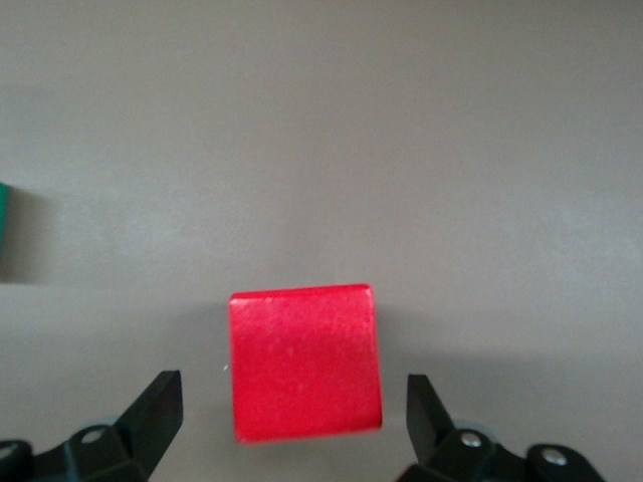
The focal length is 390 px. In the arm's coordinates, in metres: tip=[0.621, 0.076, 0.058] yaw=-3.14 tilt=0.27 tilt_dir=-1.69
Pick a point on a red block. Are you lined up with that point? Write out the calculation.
Red block: pixel (304, 362)
Where the gripper would land: (298, 384)
Offset right in the image ≈ 0.003 m
Offset up in the image ≈ 0.014 m
Image right, in the arm's axes = (cos(yaw), sin(yaw)) = (cos(-3.14), sin(-3.14)) = (-1.000, -0.002)
Image up, in the arm's axes = (-sin(yaw), cos(yaw)) = (0.002, -1.000)
Move = offset right · image right + offset up · image up = 0.003 · (-1.000, -0.002) + 0.014 · (0.002, -1.000) = (-0.003, -0.014) m
Target = tip + move = (0.621, 0.076) + (-0.003, -0.014) = (0.618, 0.062) m
Length of the move = √((-0.003)² + (-0.014)²) = 0.014 m
Lined up (within 0.02 m)? 0.014 < 0.02, so yes
